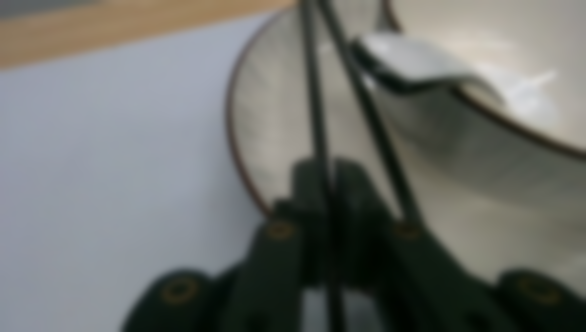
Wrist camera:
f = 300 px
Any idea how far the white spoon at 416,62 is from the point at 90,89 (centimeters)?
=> 18.9 centimeters
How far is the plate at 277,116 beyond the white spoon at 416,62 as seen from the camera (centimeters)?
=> 9.0 centimeters
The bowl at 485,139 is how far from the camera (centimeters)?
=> 7.7 centimeters
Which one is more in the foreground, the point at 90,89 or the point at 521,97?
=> the point at 521,97
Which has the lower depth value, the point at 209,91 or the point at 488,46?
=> the point at 488,46
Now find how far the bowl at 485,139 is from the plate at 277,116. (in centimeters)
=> 9.3 centimeters
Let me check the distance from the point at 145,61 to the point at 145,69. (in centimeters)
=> 0.8 centimeters
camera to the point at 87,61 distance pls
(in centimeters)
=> 19.0 centimeters
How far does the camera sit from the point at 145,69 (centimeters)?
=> 18.6 centimeters
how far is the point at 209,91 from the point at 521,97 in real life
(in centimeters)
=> 15.7 centimeters
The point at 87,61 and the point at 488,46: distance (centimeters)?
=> 22.7 centimeters
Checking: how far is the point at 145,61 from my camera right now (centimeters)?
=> 19.0 centimeters
